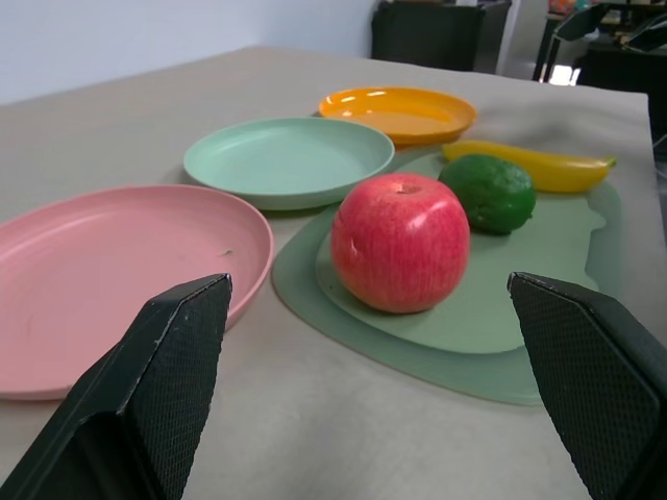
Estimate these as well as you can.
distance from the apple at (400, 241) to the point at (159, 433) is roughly 151mm
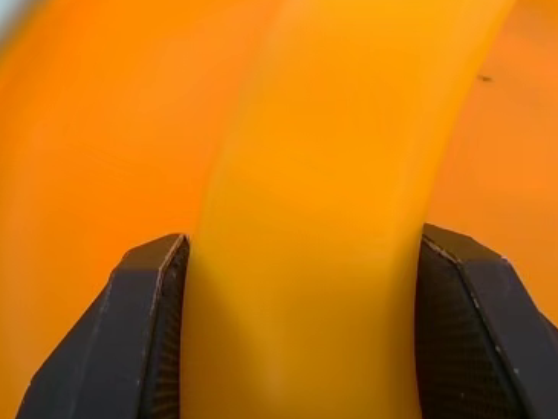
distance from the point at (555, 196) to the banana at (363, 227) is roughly 83mm
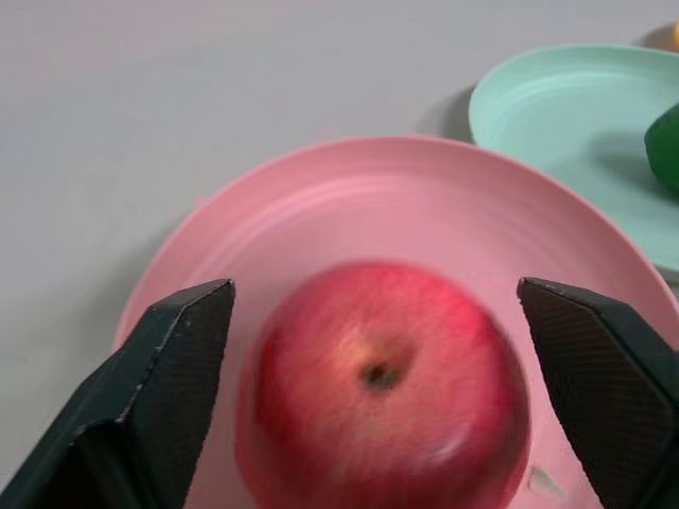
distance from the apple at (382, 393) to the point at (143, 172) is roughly 214mm
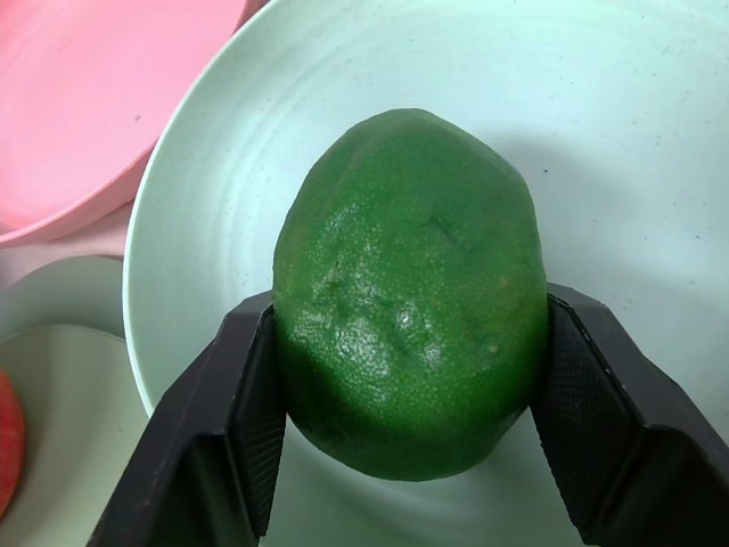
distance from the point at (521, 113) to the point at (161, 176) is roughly 110mm
